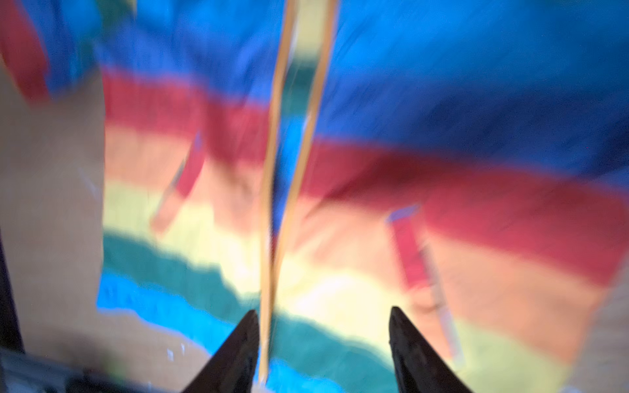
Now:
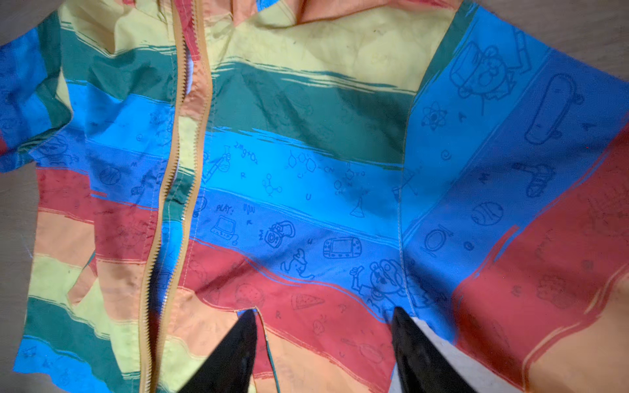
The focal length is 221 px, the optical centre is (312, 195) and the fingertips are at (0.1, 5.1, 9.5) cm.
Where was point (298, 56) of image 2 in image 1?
out of view
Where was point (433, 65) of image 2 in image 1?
out of view
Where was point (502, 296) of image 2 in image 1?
out of view
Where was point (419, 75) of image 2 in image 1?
out of view
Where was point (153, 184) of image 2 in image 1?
[264, 70]
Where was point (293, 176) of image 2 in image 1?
[476, 31]
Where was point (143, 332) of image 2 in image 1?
[265, 249]
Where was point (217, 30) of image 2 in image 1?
out of view
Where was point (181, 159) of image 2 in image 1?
[300, 34]
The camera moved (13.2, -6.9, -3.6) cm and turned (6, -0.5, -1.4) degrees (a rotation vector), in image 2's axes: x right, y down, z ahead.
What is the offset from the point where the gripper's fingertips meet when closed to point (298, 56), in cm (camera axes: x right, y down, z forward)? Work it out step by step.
Same point in image 1: out of view, so can't triangulate
Estimated depth ≈ 18.4 cm
Right of the camera ≈ -1.2 cm
Down from the camera ≈ -10.8 cm
Offset = (right, down, depth) - fingertips = (-1.2, -10.8, 18.4) - (0.1, 5.1, 9.5) = (-1.3, -15.9, 8.9) cm
Would the fingertips close on that exact spot? no
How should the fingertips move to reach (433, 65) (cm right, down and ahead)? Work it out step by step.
Same point in image 1: out of view, so can't triangulate
Estimated depth ≈ 16.1 cm
Right of the camera ≈ 8.9 cm
Down from the camera ≈ -8.9 cm
Offset = (right, down, depth) - fingertips = (8.9, -8.9, 16.1) - (0.1, 5.1, 9.5) = (8.8, -14.0, 6.6) cm
Would the fingertips close on that exact spot? no
